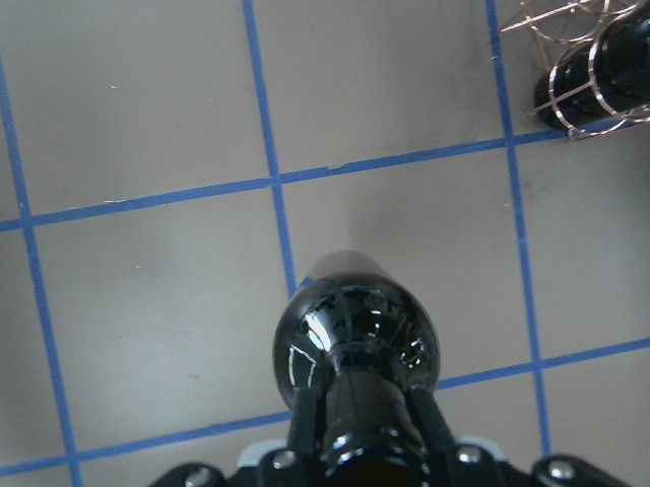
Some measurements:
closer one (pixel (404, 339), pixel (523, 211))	pixel (404, 339)
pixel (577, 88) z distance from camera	38.8 cm
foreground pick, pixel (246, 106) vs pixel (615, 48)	pixel (615, 48)
